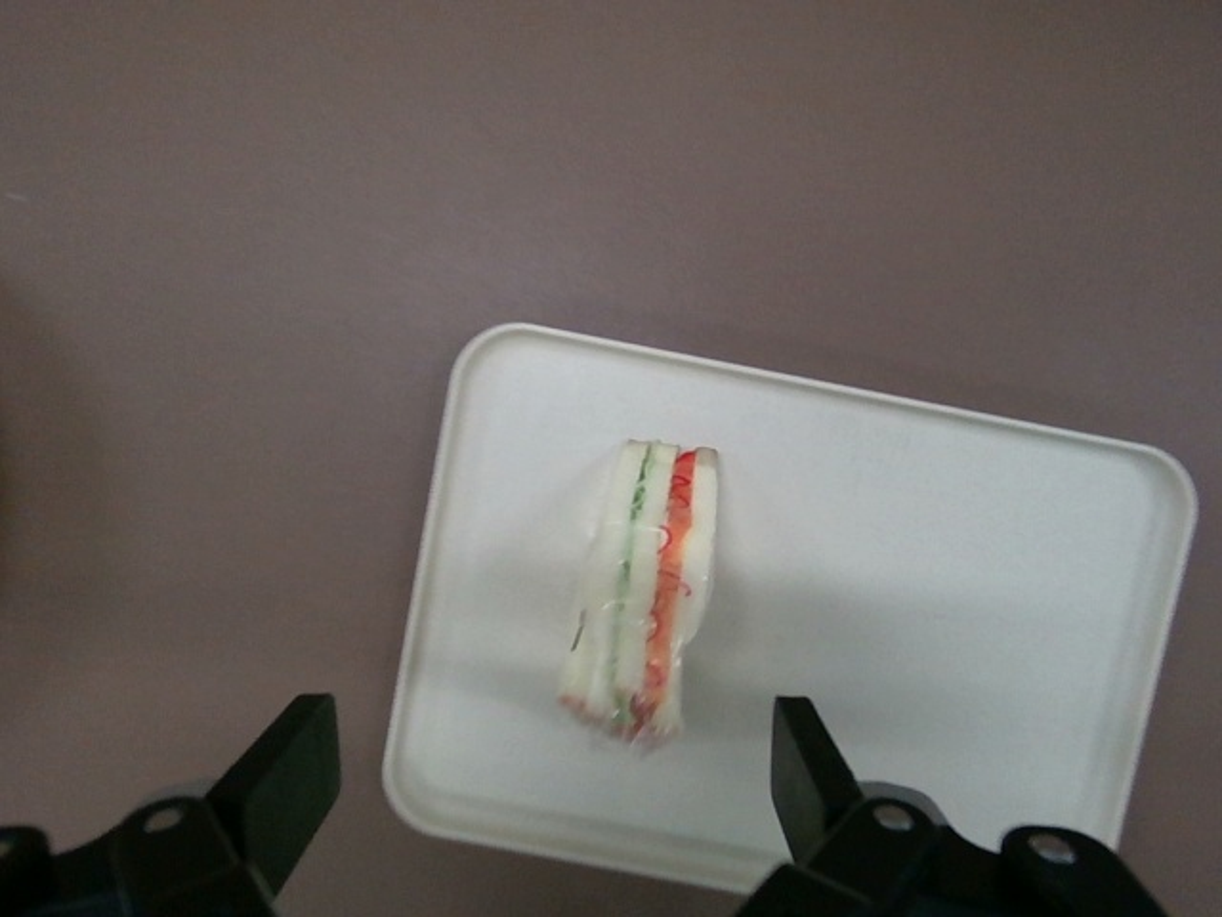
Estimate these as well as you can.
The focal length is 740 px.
With axes x right, y down, z forward, give the vector in meters that goes from the camera to the sandwich. (0.014, 0.053, 0.315)
